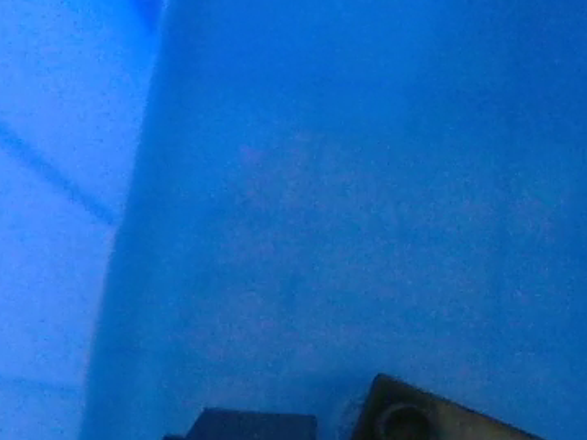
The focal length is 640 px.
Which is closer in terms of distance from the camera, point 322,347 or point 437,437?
point 437,437

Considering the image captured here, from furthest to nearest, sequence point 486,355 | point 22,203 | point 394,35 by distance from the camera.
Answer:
point 394,35, point 486,355, point 22,203

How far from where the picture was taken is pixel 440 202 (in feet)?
0.465

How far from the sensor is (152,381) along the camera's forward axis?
134 mm

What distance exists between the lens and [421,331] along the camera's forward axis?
0.134 meters

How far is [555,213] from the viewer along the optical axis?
0.457 feet

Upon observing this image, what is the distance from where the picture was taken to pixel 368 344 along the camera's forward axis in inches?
5.27

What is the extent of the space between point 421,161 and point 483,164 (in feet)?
0.042

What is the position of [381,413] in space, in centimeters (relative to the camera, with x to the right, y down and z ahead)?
(1.5, 3.3, 11.1)

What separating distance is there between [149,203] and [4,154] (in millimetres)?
50

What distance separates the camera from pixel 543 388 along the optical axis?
129mm

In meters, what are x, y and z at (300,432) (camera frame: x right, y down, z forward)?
(0.001, 0.031, 0.094)

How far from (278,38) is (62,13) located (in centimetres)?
5.7

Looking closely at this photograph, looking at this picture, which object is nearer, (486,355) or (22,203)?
(22,203)

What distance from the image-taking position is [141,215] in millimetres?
144

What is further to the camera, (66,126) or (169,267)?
(169,267)

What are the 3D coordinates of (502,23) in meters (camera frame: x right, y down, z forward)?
(0.046, -0.044, 0.153)

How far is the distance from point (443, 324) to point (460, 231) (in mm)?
20

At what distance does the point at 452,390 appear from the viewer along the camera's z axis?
130mm

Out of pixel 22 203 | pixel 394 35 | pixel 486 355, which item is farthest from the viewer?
pixel 394 35

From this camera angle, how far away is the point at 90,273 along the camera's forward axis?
0.131 meters

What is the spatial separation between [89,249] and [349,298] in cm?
5.5

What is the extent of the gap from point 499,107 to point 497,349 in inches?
2.06
